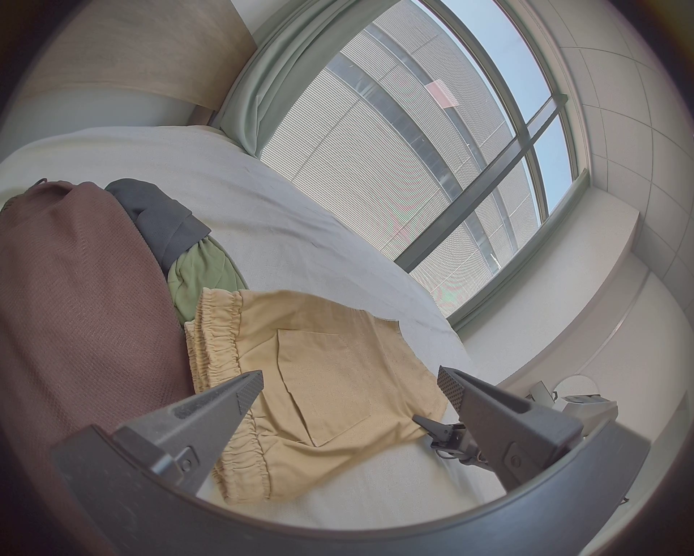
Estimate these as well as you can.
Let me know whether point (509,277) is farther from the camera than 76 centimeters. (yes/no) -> Yes.
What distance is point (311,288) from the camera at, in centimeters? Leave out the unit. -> 36.1
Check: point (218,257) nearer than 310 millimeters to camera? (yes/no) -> Yes.
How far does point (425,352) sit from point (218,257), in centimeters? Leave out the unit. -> 59.5
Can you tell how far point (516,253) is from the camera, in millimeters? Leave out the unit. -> 1560
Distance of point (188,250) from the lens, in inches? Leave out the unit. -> 6.6
